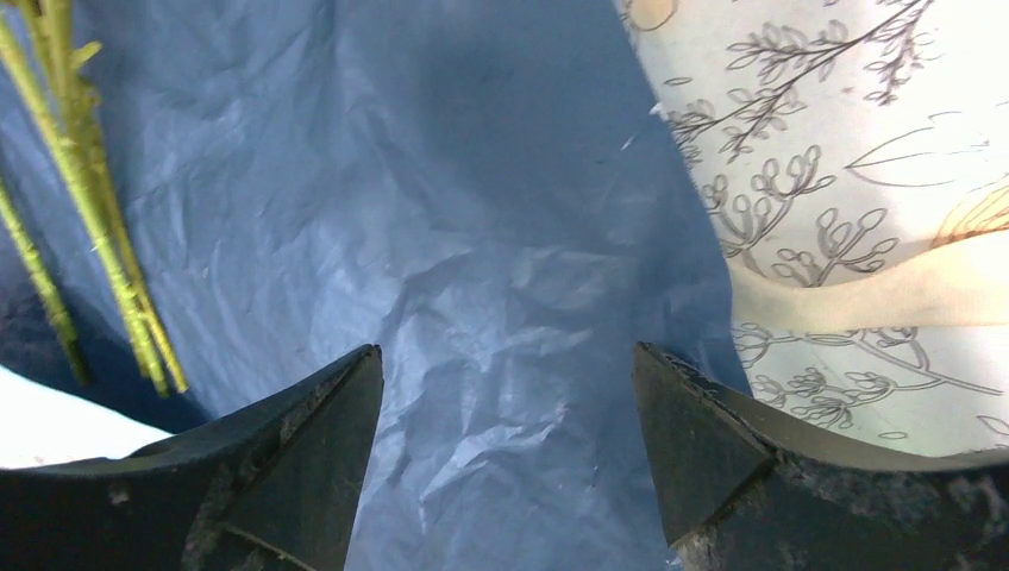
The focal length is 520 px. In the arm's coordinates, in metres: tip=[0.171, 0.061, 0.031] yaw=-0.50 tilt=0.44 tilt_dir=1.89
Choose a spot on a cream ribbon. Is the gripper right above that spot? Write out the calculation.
Cream ribbon: at (881, 297)
Going straight down, the gripper lands at: (531, 308)
Offset right in the image ≈ 0.095 m
Offset up in the image ≈ 0.021 m
Image right, in the arm's axes = (cos(yaw), sin(yaw)) = (cos(-0.50), sin(-0.50)) = (0.878, -0.479)
Image up, in the arm's axes = (-sin(yaw), cos(yaw)) = (0.479, 0.878)
Move = offset right · image right + offset up · image up = 0.095 · (0.878, -0.479) + 0.021 · (0.479, 0.878) = (0.093, -0.027) m
Target = tip + move = (0.171, 0.061) + (0.093, -0.027) = (0.264, 0.034) m
Length of the move = √(0.093² + (-0.027)²) = 0.097 m
Lined up (within 0.02 m)? 0.097 ≥ 0.02, so no
